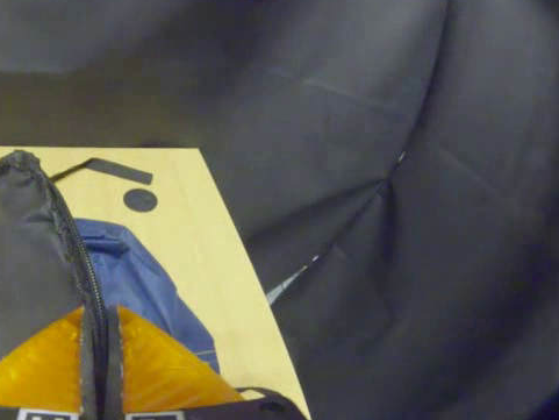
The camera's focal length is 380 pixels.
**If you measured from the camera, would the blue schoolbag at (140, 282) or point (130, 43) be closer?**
The blue schoolbag at (140, 282).

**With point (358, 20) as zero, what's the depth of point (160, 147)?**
114mm.

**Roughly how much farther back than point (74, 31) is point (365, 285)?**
484mm.

